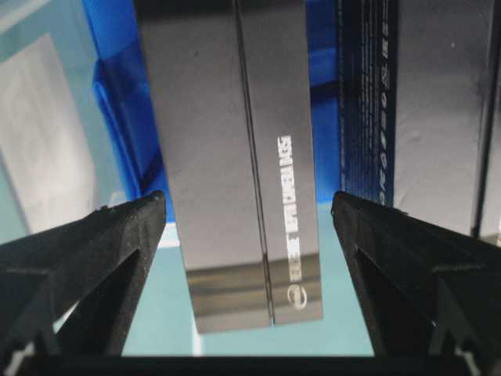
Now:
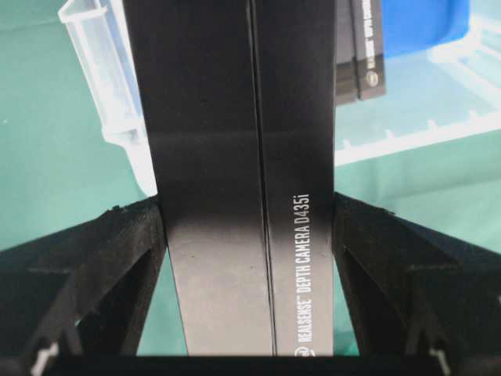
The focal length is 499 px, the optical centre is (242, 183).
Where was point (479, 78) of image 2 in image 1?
out of view
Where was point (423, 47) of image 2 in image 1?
out of view
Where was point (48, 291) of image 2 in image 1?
on the gripper
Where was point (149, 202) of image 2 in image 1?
on the gripper
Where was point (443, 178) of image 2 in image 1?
out of view
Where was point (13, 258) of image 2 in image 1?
on the gripper
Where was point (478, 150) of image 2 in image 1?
out of view
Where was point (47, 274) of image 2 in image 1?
on the gripper
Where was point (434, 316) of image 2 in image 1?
on the gripper
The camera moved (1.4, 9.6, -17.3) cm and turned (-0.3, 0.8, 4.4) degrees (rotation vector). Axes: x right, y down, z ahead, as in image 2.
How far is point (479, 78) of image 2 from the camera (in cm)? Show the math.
Match in image 1: out of view, so can't triangulate
Depth by eye ~ 41.0 cm
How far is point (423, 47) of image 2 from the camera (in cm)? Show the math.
Match in image 1: out of view, so can't triangulate
Depth by eye ~ 46.4 cm
